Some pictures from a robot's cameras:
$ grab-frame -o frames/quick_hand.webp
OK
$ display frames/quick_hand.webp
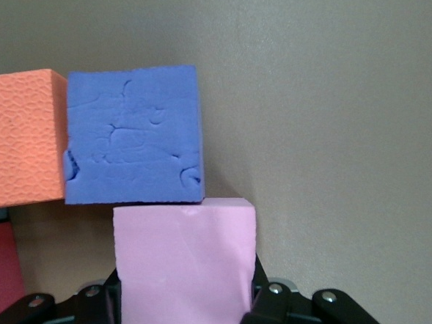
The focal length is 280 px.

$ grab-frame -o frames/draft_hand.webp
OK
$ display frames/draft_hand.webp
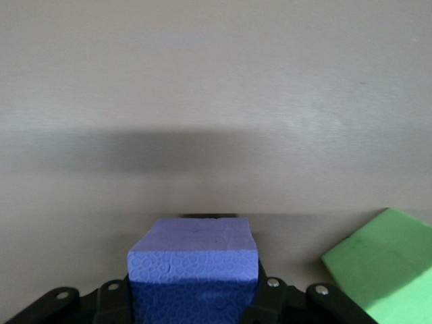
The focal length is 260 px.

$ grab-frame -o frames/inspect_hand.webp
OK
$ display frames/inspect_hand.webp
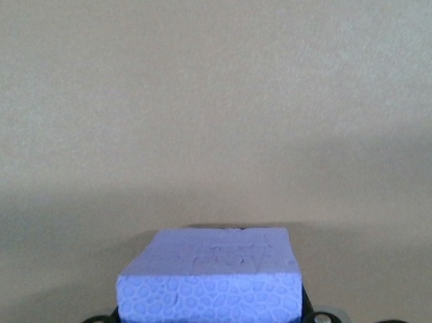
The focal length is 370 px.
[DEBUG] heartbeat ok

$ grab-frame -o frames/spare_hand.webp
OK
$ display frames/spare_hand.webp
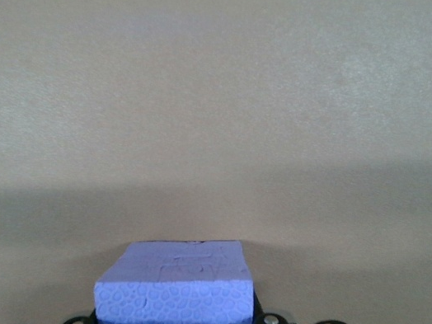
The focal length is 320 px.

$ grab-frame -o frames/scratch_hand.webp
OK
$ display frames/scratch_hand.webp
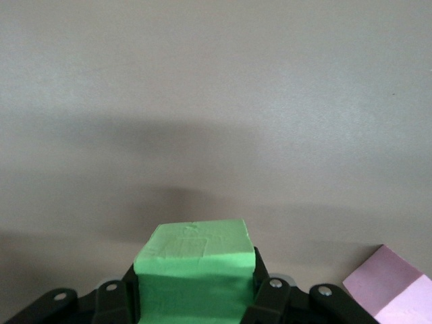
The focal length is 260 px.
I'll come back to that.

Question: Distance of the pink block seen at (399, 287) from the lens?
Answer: 23.1 centimeters

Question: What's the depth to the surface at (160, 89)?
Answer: 26.7 centimeters

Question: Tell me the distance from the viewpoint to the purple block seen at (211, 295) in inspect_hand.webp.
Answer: 11.8 centimeters

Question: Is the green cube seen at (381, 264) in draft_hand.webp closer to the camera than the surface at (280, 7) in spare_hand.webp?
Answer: yes

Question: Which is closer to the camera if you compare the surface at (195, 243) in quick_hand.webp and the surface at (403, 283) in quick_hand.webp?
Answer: the surface at (195, 243) in quick_hand.webp

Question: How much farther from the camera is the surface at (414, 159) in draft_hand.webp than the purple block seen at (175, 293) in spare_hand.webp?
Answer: 5.6 centimeters

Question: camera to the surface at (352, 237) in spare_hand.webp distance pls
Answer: 17.0 centimeters

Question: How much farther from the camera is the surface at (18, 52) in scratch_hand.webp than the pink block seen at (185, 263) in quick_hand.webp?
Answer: 15.3 centimeters

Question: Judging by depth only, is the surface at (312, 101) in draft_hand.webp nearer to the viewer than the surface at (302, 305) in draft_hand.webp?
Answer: no

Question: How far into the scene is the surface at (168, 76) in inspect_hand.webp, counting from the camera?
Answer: 18.2 centimeters

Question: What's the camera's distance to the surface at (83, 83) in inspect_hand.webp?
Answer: 18.4 centimeters

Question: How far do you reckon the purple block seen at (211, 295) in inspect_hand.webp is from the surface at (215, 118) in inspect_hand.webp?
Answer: 9.0 centimeters

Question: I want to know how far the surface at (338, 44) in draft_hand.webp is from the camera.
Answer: 16.4 centimeters

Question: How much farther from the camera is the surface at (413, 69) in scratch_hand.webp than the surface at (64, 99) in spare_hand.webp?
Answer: 8.6 centimeters

